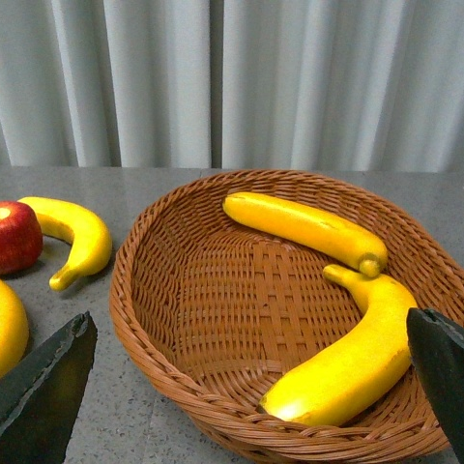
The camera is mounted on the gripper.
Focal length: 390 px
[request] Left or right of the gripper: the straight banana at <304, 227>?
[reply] right
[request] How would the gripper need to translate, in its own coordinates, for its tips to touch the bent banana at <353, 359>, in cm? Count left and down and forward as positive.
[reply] [-7.8, 10.8, 8.6]
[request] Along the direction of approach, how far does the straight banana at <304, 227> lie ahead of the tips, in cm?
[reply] 26.0
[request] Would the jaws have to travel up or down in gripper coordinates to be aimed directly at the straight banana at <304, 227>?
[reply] down
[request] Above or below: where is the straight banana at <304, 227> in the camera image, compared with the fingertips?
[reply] above
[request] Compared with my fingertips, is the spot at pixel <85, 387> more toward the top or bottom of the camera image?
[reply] bottom
